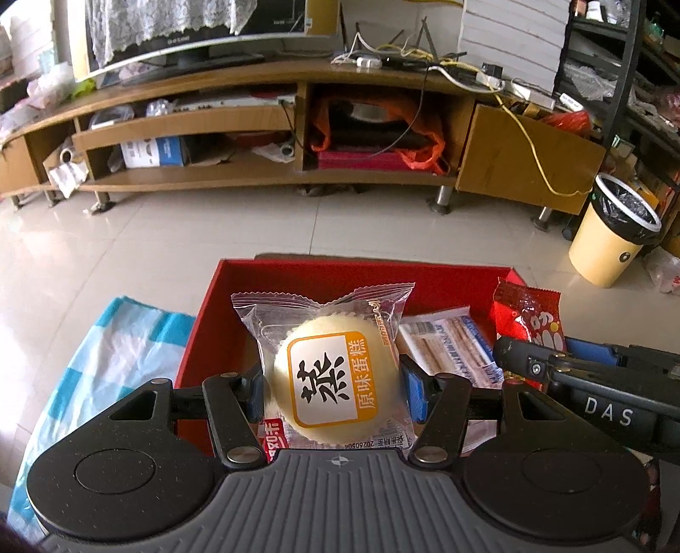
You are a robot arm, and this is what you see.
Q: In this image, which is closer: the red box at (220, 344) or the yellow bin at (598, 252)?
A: the red box
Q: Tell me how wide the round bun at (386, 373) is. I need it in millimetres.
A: approximately 48 millimetres
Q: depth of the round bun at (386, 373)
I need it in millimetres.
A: approximately 118 millimetres
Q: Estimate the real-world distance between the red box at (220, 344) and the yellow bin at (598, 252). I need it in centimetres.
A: approximately 95.7 centimetres
